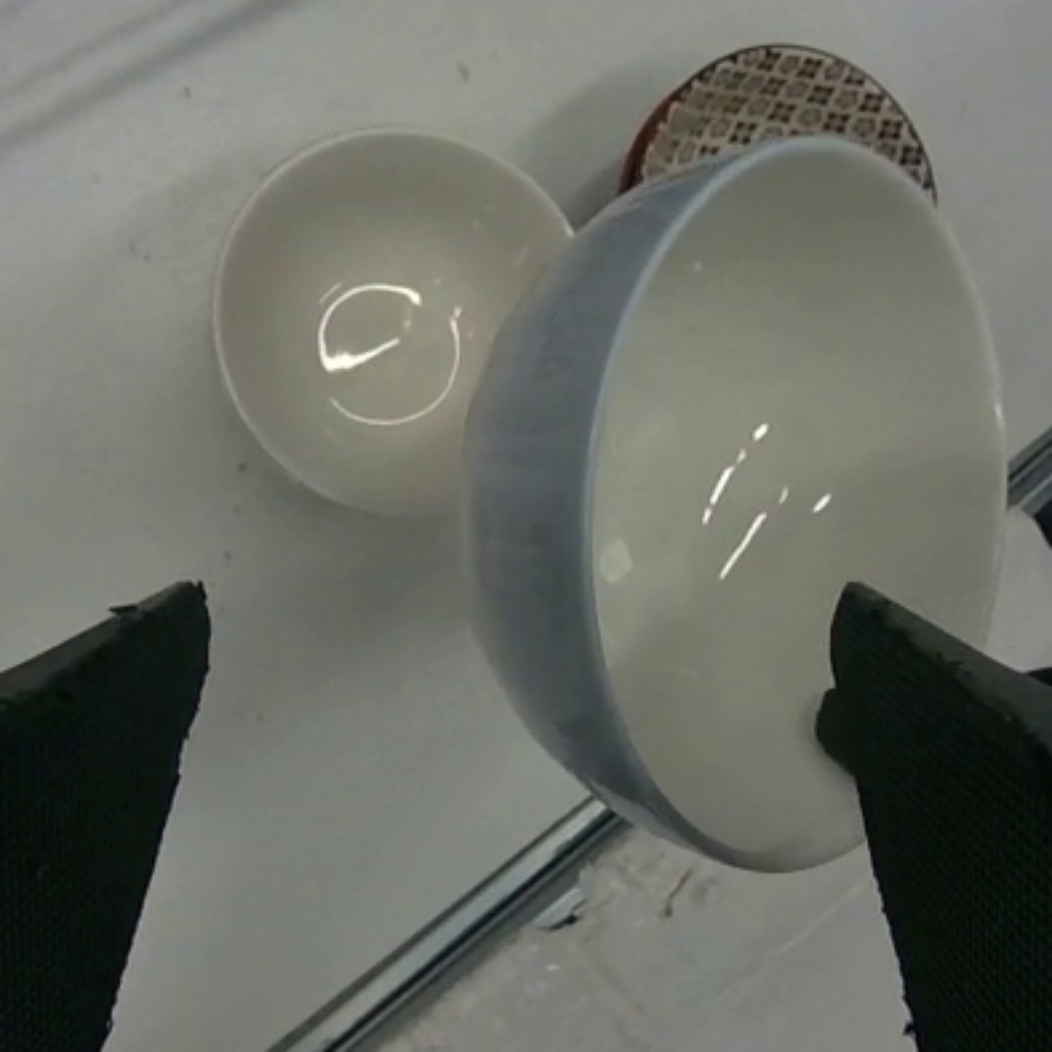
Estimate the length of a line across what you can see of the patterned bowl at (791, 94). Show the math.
Real span ≈ 9.5 cm
Edges: (651, 116), (912, 121)
Apparent span = √((912 - 651)² + (121 - 116)²) = 261 px
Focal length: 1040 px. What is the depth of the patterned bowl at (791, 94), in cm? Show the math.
Depth = focal length · real span / apparent span = 1040 · 9.5 / 261 = 37.9 cm
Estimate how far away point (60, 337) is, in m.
0.359
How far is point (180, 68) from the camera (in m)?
0.367
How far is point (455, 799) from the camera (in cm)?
41.1
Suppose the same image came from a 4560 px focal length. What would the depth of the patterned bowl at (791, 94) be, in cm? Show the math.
Depth = focal length · real span / apparent span = 4560 · 9.5 / 261 = 166.0 cm
